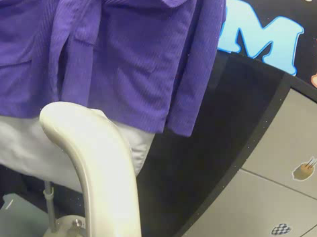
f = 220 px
Question: For this image, determine the depth of the mannequin at (13, 145).
[A] 264 millimetres
[B] 77 millimetres
[C] 142 millimetres
Answer: A

Question: camera to the surface at (46, 21) distance pls
[A] 208 millimetres
[B] 64 millimetres
[C] 374 millimetres
[D] 116 millimetres
Answer: A

Question: Where along the depth axis is the surface at (258, 119), counting from the camera?
[A] 103 millimetres
[B] 248 millimetres
[C] 160 millimetres
[D] 385 millimetres
Answer: B

